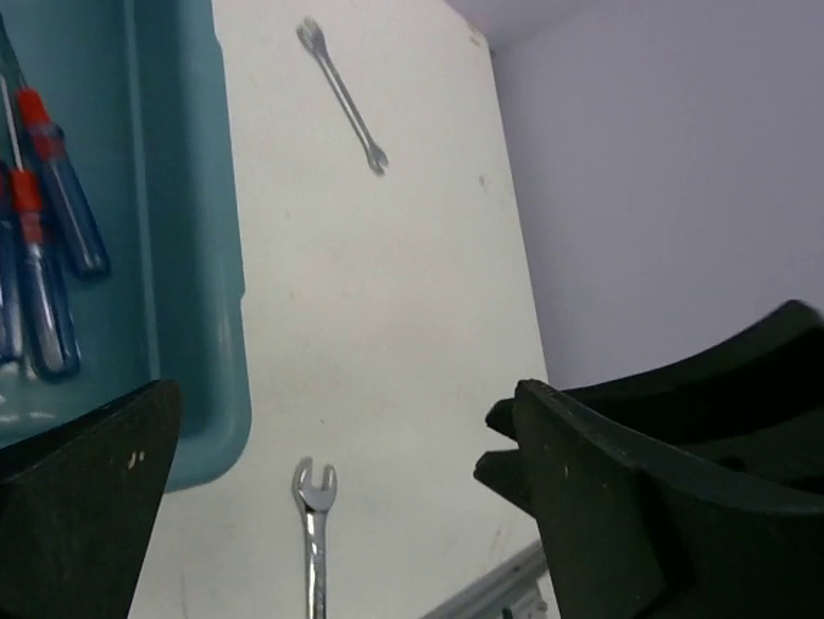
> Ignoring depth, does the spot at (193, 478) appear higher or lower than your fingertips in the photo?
Lower
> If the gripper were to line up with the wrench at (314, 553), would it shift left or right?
Left
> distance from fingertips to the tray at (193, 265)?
14.2 cm
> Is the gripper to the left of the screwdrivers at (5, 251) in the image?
No
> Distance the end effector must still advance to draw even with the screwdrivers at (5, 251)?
11.0 cm
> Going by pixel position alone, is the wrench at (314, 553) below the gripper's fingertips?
Yes
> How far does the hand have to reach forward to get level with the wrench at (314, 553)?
4.5 cm
